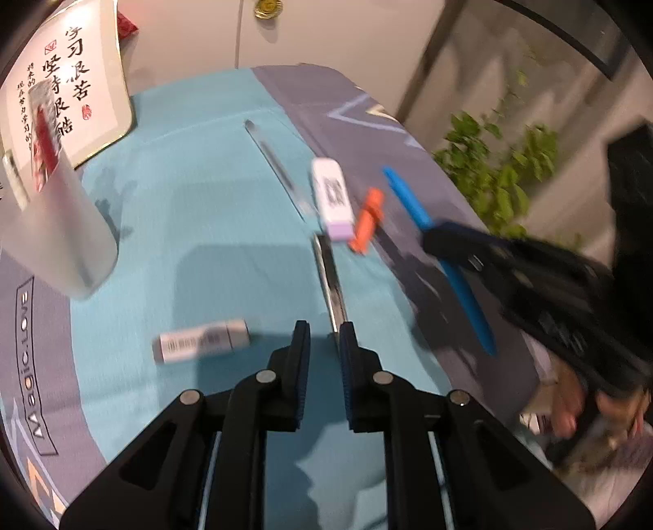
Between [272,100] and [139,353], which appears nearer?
[139,353]

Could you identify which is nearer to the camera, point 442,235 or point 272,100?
point 442,235

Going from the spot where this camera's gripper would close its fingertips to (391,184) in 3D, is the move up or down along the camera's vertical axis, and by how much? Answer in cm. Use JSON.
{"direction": "up", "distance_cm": 8.7}

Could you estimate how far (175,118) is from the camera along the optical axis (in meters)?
0.223

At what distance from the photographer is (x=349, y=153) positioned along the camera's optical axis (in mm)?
242

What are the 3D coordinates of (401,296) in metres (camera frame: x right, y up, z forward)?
(0.054, -0.022, 0.177)

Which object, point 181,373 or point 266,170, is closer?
point 181,373

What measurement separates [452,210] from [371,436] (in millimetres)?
223

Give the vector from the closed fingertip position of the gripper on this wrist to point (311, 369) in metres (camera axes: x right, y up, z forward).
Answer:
(-0.010, -0.027, 0.012)

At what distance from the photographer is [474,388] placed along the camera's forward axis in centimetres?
15.3

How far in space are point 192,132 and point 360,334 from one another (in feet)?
0.858

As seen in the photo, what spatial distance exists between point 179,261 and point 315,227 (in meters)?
0.105

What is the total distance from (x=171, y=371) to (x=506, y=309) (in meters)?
0.178

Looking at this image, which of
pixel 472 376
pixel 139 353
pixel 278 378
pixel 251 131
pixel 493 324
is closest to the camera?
pixel 278 378

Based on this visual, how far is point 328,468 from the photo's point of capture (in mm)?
113

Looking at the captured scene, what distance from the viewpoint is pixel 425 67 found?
0.585 meters

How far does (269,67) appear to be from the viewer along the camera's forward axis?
1.078 ft

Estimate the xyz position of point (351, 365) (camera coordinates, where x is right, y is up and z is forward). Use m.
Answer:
(0.009, -0.036, 0.086)

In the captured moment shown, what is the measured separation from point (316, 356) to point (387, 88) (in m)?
0.822

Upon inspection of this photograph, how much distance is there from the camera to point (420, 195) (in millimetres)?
235

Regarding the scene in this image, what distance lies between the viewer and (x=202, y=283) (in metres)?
0.151

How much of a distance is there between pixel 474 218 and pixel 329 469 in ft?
0.888

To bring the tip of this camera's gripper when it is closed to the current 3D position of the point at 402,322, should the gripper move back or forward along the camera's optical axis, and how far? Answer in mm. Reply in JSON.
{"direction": "forward", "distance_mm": 37}

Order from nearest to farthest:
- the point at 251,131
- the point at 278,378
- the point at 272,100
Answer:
the point at 278,378
the point at 251,131
the point at 272,100

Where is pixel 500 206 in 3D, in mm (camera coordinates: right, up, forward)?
(394, 136, 461)

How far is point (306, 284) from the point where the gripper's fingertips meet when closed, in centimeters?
4.5

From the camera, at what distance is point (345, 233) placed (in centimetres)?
18.1
